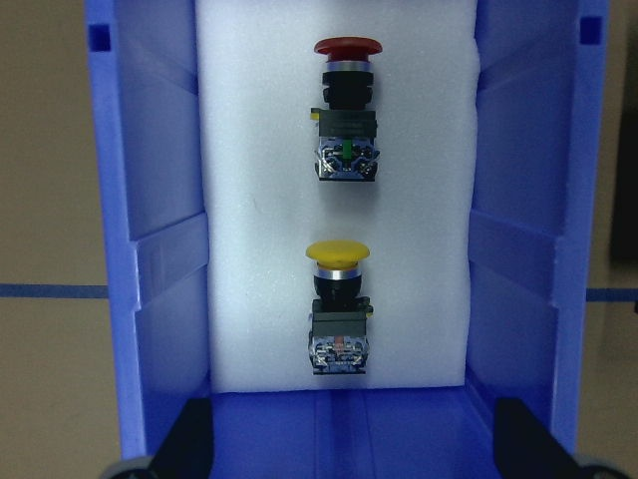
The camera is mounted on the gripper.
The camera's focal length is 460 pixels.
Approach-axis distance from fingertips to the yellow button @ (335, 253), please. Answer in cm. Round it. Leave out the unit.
14
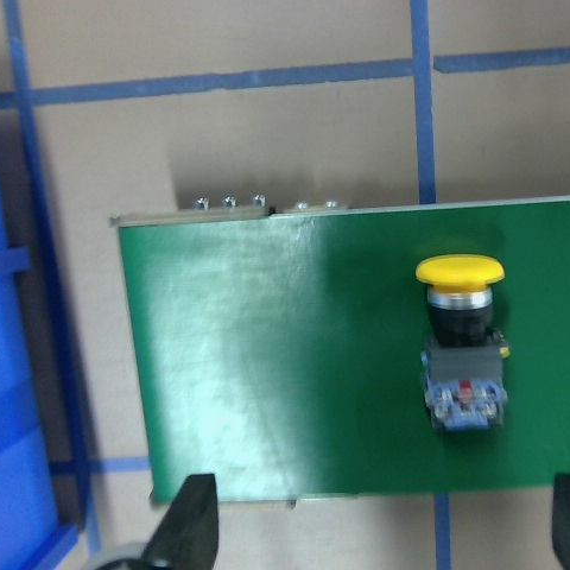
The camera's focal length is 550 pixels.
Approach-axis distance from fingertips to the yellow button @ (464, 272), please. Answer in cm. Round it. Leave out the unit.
11
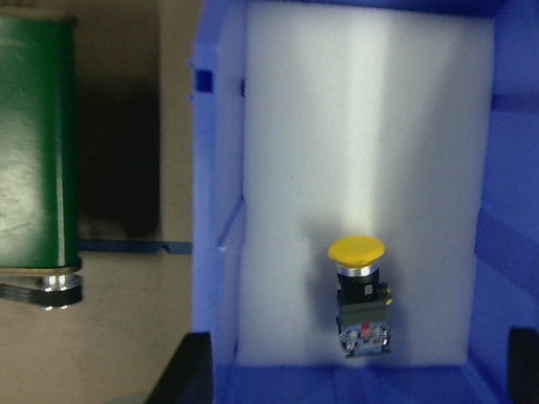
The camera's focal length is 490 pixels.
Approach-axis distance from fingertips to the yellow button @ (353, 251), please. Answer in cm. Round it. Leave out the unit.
18
